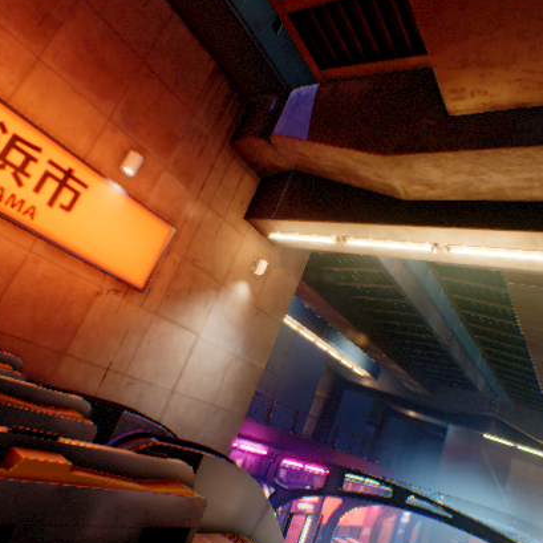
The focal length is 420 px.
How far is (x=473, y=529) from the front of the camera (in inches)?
560

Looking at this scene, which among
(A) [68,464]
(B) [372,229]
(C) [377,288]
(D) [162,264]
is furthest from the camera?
(C) [377,288]

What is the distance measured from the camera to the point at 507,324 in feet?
64.6

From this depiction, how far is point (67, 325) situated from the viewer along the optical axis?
27.9ft

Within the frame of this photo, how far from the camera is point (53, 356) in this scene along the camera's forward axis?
8.39 m

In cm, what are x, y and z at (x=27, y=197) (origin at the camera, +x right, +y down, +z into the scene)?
(-423, -128, 760)

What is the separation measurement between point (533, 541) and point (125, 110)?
77.1 ft

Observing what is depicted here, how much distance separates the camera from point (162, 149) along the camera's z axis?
9701mm

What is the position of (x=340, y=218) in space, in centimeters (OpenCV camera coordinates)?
(161, -122, 978)

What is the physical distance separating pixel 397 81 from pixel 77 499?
8853 millimetres

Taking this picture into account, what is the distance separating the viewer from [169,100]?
31.8 feet

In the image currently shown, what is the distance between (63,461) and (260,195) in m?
9.91

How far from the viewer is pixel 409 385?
3555 centimetres

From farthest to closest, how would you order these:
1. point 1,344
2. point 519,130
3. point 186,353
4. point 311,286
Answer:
point 311,286 > point 186,353 > point 1,344 > point 519,130

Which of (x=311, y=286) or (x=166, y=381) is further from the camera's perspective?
(x=311, y=286)

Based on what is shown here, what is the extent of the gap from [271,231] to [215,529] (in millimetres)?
7634

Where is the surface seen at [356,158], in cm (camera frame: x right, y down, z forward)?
(174, -229, 865)

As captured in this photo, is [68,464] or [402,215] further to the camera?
[402,215]

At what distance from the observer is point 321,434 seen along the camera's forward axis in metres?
41.5

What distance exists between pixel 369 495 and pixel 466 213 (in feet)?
43.5

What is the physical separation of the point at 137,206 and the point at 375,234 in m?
5.22

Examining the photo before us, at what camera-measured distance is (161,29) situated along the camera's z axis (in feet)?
30.8

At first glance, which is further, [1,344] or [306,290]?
[306,290]
